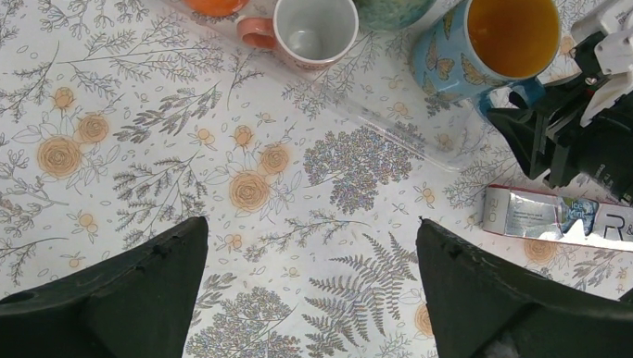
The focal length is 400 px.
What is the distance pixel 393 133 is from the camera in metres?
0.422

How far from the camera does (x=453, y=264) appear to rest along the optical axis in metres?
0.108

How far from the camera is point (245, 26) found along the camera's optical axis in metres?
0.339

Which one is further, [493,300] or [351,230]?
[351,230]

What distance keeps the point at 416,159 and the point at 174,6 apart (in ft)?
0.959

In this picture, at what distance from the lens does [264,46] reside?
0.376 m

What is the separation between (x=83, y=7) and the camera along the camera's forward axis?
380mm

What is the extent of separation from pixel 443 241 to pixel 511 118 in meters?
0.268

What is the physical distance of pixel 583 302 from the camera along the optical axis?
2.83 inches

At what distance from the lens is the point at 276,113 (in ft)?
1.331

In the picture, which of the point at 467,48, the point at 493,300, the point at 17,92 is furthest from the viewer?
the point at 17,92

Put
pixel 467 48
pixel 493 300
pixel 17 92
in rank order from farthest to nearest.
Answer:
pixel 17 92
pixel 467 48
pixel 493 300

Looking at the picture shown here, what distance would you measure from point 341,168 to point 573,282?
299mm

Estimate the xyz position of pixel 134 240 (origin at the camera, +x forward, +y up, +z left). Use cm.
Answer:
(38.8, -6.1, 17.8)

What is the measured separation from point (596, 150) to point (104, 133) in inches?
16.42

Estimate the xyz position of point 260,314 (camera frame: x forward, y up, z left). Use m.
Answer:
(0.405, -0.138, 0.057)

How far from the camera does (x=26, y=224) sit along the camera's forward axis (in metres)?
0.375

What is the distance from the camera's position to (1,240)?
0.372m

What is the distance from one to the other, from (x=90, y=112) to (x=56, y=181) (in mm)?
74

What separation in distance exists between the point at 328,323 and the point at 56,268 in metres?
0.272

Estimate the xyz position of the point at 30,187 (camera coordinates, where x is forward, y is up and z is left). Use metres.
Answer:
(0.375, -0.008, 0.273)

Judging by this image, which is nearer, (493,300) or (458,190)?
(493,300)

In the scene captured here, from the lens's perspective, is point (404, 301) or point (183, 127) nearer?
point (183, 127)
